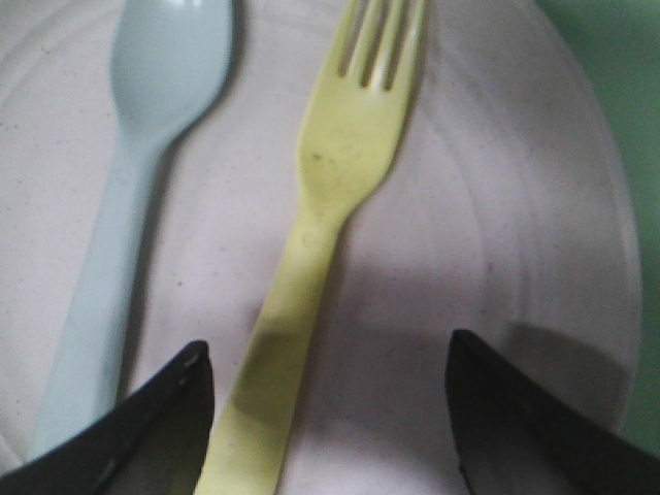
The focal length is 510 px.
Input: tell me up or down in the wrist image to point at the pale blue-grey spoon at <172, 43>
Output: up
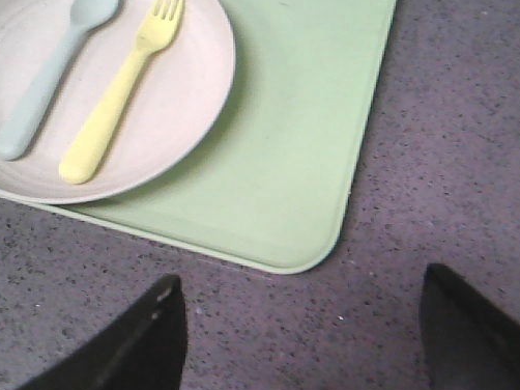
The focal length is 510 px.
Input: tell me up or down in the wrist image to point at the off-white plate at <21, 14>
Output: up
